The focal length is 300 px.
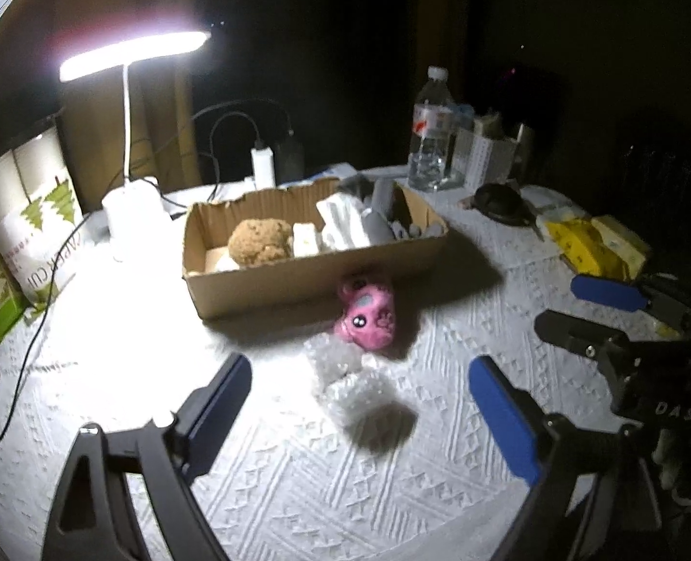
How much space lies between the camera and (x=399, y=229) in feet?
1.042

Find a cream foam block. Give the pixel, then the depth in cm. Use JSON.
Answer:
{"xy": [306, 238], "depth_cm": 29.2}

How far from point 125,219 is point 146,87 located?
226mm

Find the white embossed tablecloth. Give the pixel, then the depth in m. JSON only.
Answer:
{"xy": [310, 489], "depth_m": 0.167}

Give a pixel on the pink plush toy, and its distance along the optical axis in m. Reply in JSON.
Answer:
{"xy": [367, 317], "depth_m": 0.253}

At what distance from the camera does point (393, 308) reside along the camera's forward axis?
263mm

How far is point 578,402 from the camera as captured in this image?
0.207 meters

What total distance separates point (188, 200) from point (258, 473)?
42.9cm

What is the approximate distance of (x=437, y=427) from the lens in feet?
0.673

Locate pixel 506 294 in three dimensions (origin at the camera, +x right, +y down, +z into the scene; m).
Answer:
(0.192, 0.016, 0.318)

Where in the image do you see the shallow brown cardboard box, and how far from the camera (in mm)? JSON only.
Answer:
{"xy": [282, 281], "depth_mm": 259}

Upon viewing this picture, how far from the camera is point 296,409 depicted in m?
0.213

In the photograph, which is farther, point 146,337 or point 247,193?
point 247,193

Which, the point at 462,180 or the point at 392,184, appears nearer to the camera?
the point at 392,184

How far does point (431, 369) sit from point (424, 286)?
107mm

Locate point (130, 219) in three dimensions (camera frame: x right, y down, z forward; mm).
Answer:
(-307, -85, 335)

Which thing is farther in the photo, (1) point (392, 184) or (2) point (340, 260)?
(1) point (392, 184)

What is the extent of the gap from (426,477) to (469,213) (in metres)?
0.408

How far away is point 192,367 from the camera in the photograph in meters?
0.229

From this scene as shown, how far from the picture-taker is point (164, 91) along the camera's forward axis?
0.344 metres

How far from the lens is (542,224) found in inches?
16.71

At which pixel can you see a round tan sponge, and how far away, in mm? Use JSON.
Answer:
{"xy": [260, 241], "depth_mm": 256}
